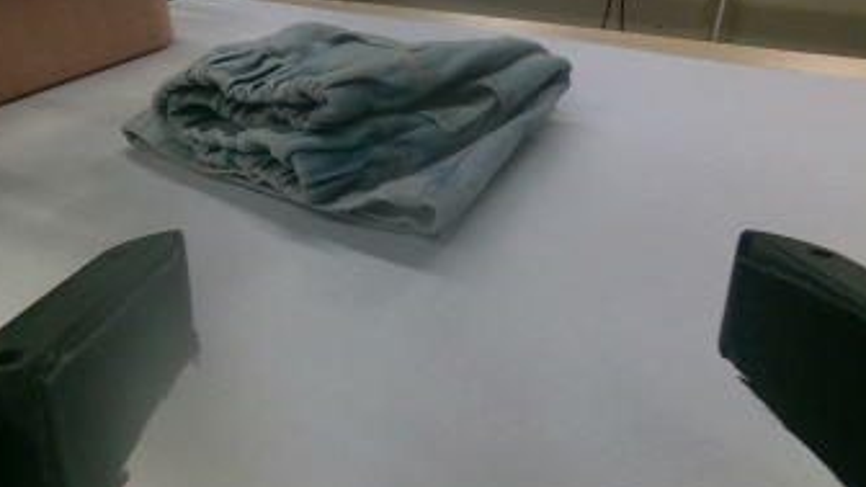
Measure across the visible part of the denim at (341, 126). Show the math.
Real span ≈ 18.5 cm
Endpoints: (146, 111), (519, 140)
Span in the image = √((519 - 146)² + (140 - 111)²) = 374 px
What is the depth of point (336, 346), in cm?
18.8
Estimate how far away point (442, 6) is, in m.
1.60
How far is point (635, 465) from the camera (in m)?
0.15
